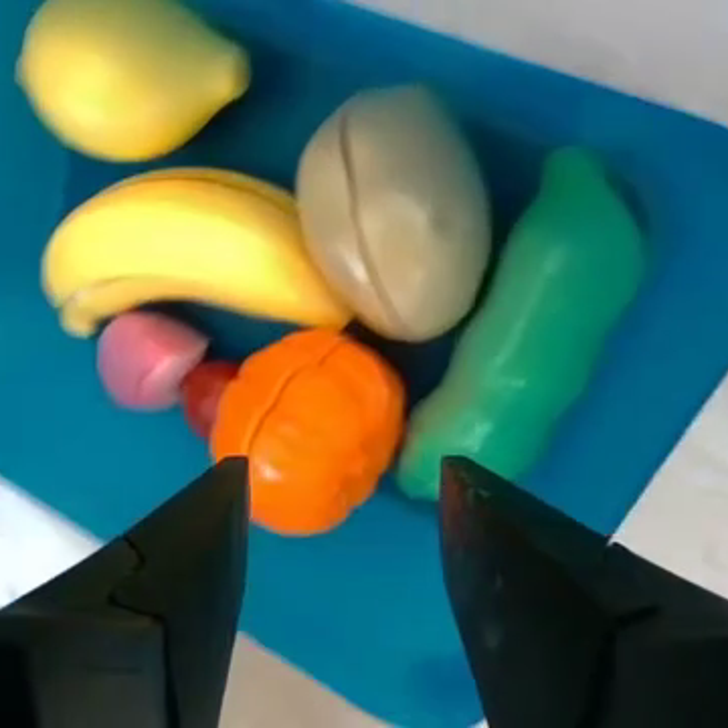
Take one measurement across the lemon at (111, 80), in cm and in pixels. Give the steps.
Actual size ~ 5.7 cm
Endpoints: (19, 80), (247, 80)
Size in pixels = 247 - 19 = 228 px
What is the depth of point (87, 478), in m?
0.185
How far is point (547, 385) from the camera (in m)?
0.137
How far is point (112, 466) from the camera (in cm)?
19.1
